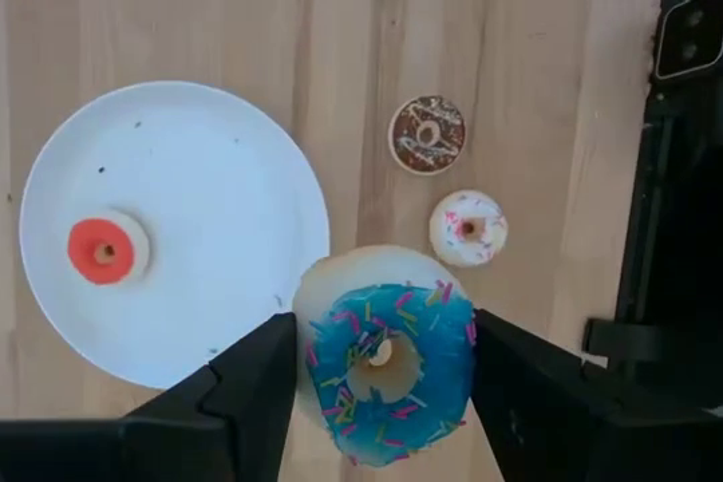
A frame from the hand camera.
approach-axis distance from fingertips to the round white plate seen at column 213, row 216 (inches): 7.0
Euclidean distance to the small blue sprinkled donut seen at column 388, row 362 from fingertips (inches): 0.5
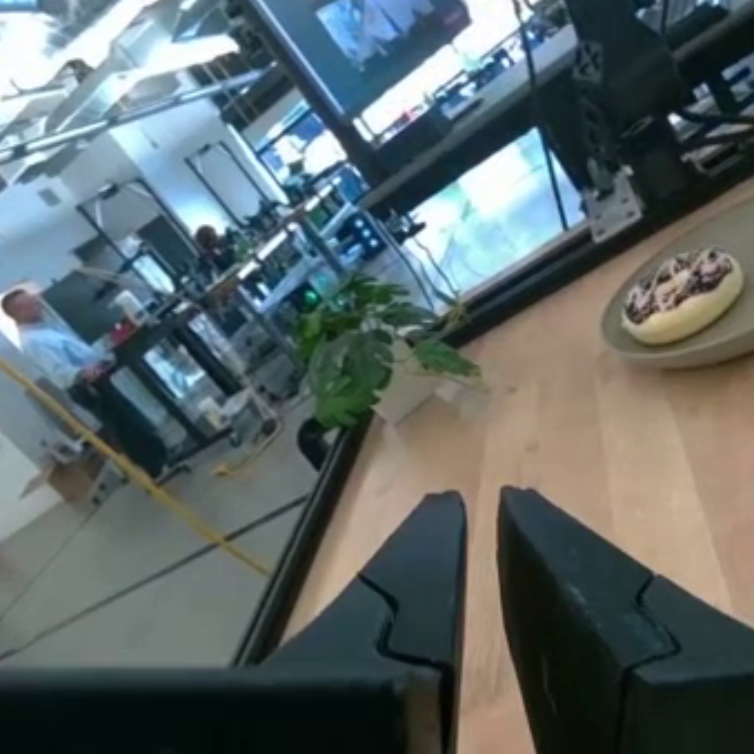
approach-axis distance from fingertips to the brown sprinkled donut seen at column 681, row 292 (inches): 14.0
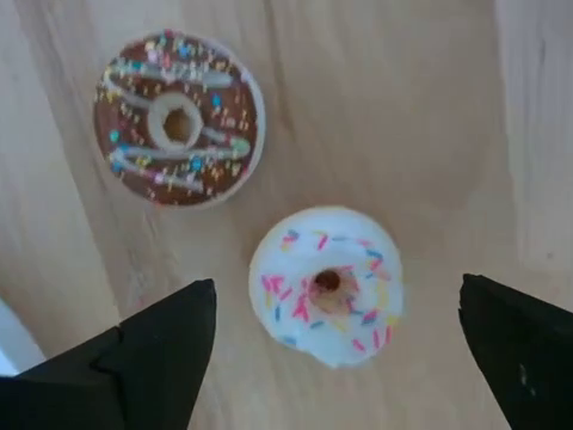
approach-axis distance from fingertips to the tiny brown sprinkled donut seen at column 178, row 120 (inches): 0.4
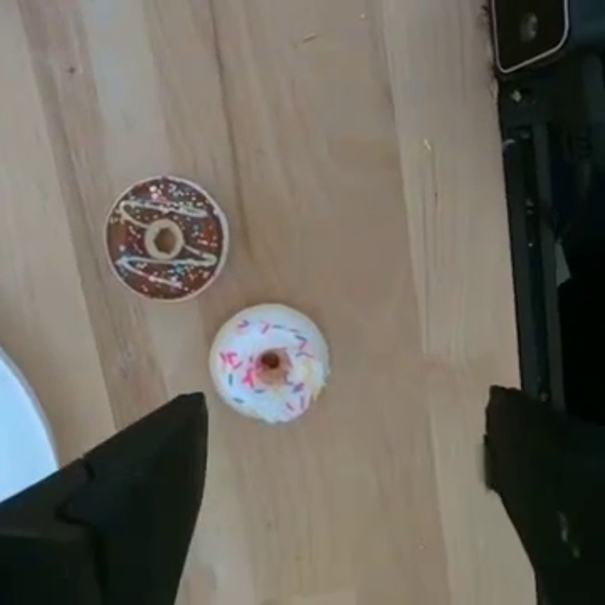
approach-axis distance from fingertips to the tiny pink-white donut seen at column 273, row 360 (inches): 4.3
